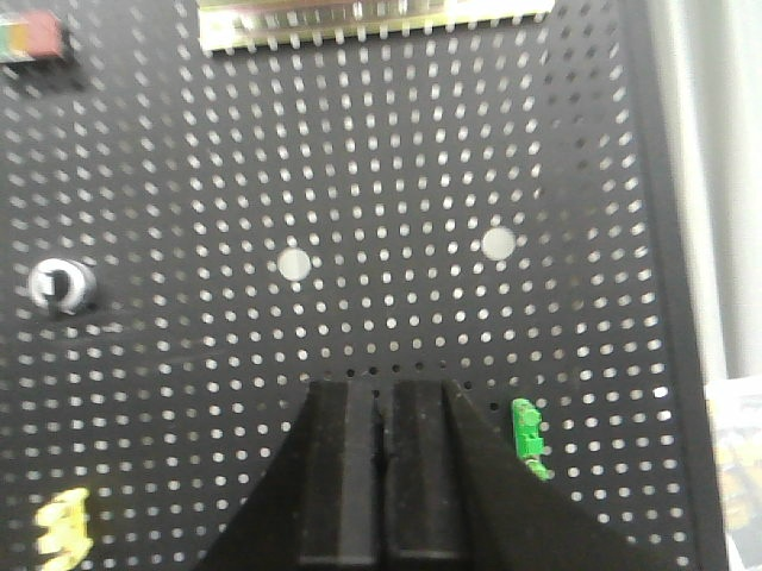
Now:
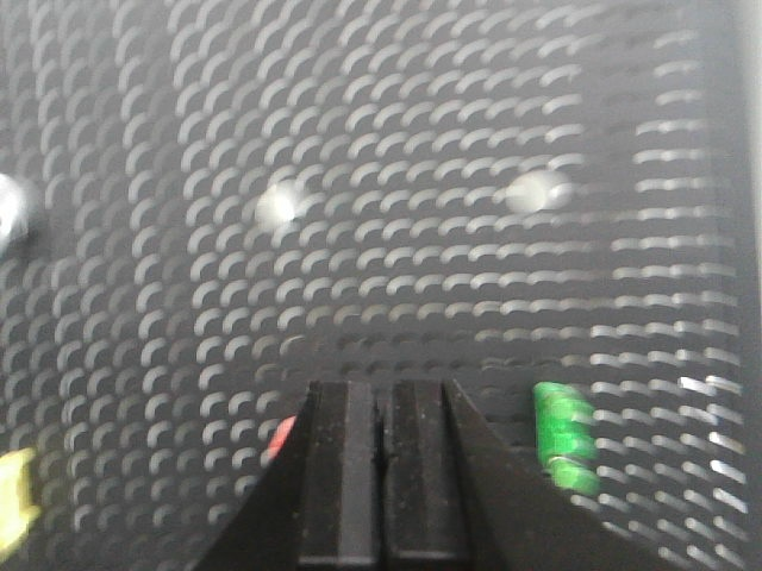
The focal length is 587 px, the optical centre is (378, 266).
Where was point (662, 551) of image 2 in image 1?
[630, 540]
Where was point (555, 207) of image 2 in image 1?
[521, 253]
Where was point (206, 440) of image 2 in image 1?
[236, 467]
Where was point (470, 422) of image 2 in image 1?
on the gripper
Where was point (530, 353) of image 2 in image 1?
[508, 376]
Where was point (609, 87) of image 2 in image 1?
[559, 155]
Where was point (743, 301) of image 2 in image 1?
[681, 325]
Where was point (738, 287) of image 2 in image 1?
[676, 313]
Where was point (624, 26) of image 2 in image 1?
[569, 106]
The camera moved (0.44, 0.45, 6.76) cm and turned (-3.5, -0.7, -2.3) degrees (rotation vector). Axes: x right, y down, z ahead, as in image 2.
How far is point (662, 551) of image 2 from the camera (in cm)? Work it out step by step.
In image 1: (630, 540)
Lens distortion: small
Without the rotation = (630, 540) rotated by (3.5, 0.7, 2.3) degrees = (621, 508)
Shift in y = 508 - 551 = -43 px
Pixels from centre = 508 - 266 = 242 px
Depth = (focal length * move down - pixels from centre * move ahead) / shift = (587 * 0.45 - 242 * 6.76) / (-43) = (264.15 - 1635.92) / (-43) = -1371.77 / (-43) = 31.9 cm
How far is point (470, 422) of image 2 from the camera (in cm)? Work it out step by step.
In image 1: it moves with the camera, so can't triangulate
Depth by eye: about 9.3 cm
